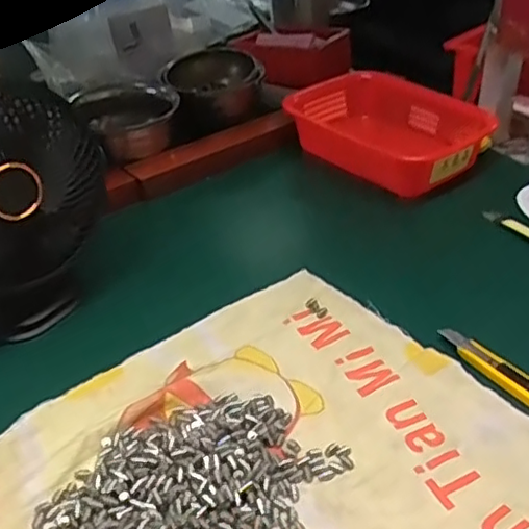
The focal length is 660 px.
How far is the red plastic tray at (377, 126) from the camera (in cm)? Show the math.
Endpoints: (288, 95), (474, 164)
Physical size ~ 23.6 cm
Apparent size = sqrt((474 - 288)**2 + (164 - 95)**2) = 198 px
Distance = focal length * physical size / apparent size = 660 * 23.6 / 198 = 78.7 cm
